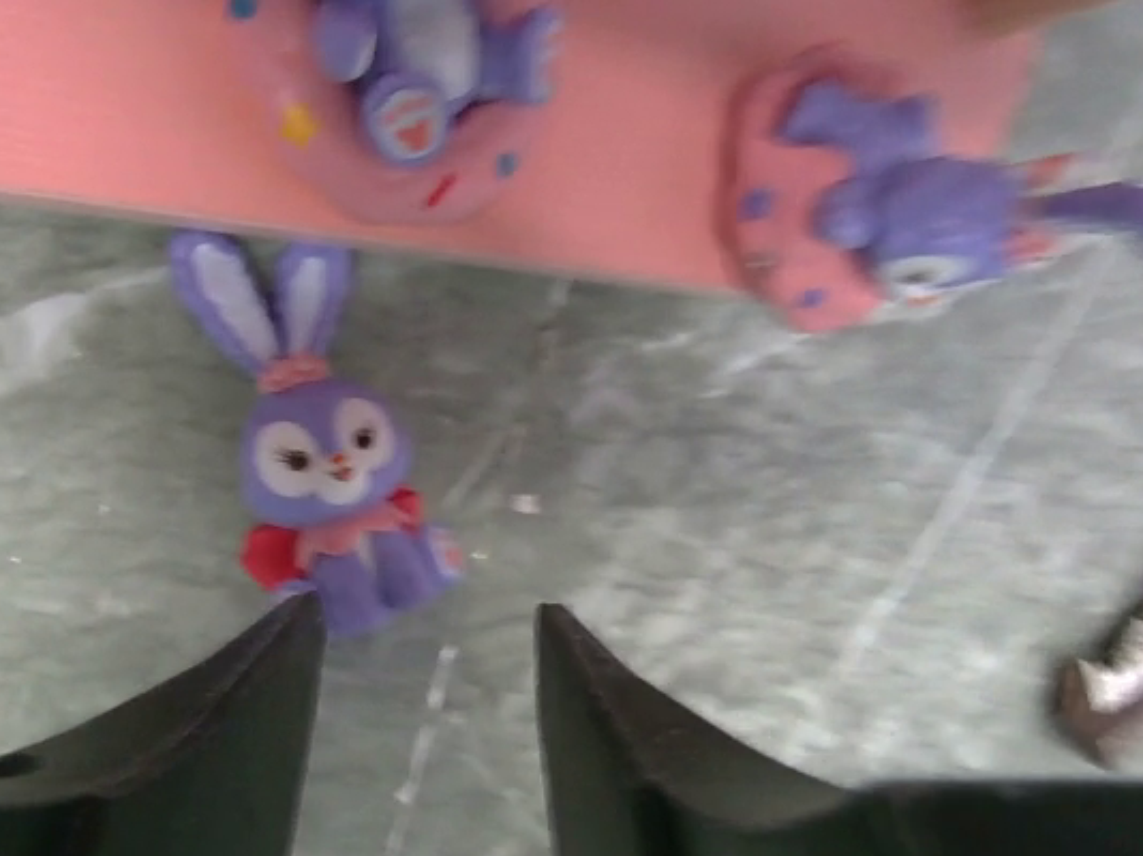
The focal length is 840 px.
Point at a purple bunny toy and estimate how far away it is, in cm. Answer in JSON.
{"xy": [422, 58], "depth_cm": 13.4}
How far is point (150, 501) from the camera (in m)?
0.19
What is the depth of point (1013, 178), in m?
0.16
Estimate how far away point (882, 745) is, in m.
0.31
